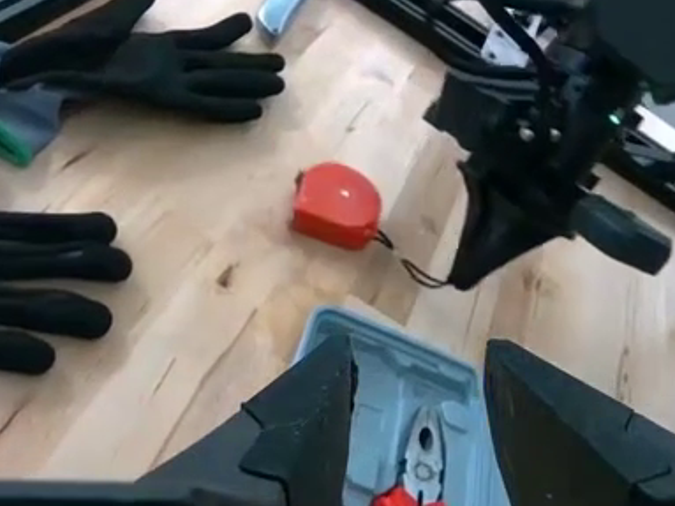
Query: teleop check: sideways distance from claw to the red tape measure? Spell it out.
Result: Three centimetres left.
Query: Compute the distance along the gripper's forward axis from the finger tips to the red tape measure. Spell it out.
Result: Twenty-eight centimetres.
